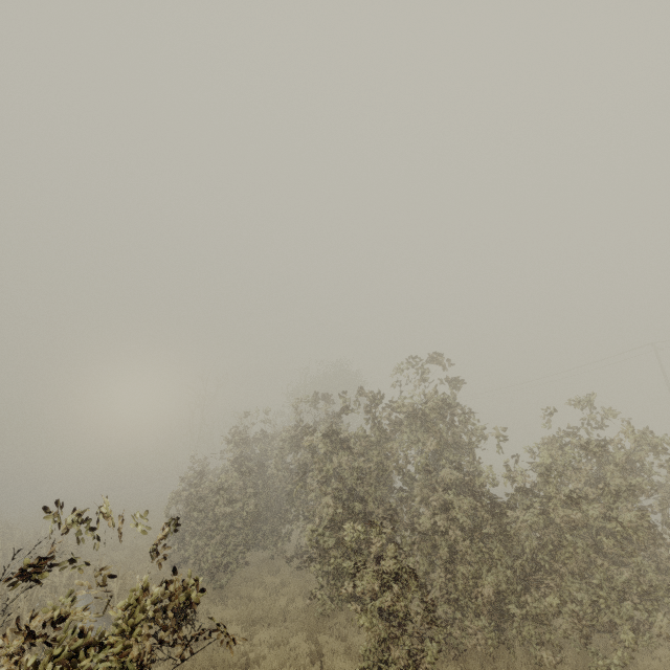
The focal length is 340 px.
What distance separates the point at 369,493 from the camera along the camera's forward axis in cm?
954

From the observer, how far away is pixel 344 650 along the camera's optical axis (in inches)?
338

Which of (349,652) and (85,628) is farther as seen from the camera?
(349,652)

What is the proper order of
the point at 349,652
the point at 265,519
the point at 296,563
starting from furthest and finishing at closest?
the point at 265,519, the point at 296,563, the point at 349,652

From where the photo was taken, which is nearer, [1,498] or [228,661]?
[228,661]

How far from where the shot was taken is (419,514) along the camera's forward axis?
32.7 ft

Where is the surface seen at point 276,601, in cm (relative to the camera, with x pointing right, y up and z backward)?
(-184, -846, -1063)

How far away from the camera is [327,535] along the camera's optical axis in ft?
28.8

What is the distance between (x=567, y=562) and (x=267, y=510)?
11738 mm

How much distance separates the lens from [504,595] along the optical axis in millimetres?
7586

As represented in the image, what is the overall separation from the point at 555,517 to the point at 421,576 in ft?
11.9

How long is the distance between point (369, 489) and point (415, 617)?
12.8 feet

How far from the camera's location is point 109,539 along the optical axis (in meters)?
21.5

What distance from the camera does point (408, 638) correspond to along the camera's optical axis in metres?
6.18

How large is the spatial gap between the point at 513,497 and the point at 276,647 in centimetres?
704

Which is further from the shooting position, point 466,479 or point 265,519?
point 265,519

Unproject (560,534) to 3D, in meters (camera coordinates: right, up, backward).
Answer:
(5.26, -4.65, -7.81)

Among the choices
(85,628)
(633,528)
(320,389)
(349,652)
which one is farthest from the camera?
(320,389)

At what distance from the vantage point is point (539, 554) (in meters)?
7.60

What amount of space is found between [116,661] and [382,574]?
16.3ft
